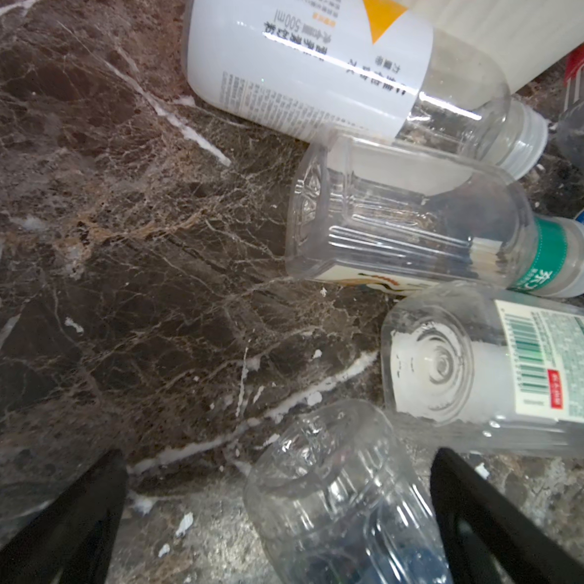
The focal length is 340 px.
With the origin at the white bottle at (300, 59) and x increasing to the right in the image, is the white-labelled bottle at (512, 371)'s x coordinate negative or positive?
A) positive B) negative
A) positive
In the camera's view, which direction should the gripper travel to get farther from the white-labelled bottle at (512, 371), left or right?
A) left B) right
A) left
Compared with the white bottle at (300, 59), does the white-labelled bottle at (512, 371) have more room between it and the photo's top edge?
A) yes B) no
A) yes
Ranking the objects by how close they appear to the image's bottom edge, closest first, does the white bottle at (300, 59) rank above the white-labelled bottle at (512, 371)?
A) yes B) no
B) no
